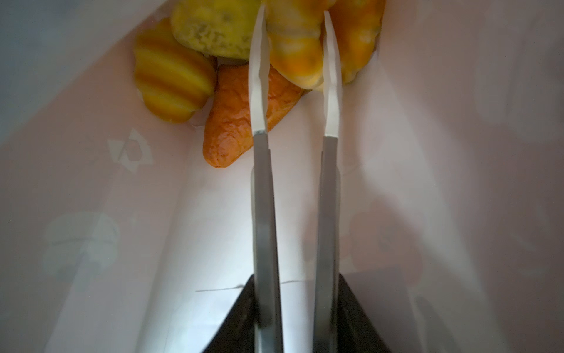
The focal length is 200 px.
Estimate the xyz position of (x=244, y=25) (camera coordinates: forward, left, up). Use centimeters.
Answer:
(13.3, 3.4, 9.2)

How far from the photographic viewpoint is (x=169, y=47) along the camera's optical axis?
152mm

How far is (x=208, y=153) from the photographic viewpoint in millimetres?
171

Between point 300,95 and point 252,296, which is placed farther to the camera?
point 300,95

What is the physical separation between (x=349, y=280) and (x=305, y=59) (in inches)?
4.97

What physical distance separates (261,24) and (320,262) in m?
0.119

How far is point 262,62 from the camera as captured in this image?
0.113 metres

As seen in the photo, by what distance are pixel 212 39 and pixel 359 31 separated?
0.333ft

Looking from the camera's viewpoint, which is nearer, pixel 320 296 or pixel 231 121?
pixel 320 296

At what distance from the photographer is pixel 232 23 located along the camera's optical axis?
132mm

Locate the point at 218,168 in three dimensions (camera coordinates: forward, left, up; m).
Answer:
(0.182, 0.071, 0.002)

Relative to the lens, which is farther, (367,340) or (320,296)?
(320,296)

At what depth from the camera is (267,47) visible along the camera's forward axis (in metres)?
0.115

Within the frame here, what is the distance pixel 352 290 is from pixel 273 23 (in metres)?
0.151

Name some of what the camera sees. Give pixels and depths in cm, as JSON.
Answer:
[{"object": "fake bread", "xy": [235, 122], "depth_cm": 16.3}]

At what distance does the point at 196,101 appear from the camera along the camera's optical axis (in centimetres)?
17.4

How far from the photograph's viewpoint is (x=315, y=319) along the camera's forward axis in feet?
0.256

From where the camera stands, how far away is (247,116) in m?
0.162
